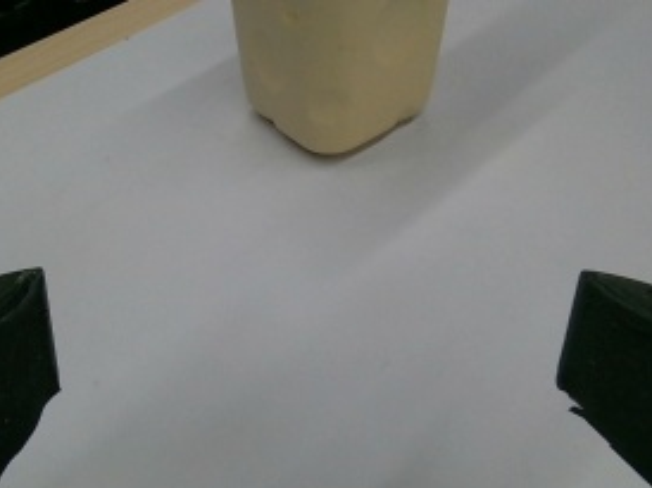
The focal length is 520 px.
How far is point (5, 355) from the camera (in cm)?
7.8
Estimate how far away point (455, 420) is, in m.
0.180
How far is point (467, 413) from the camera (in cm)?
18.1
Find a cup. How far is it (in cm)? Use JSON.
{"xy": [339, 65], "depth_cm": 22.1}
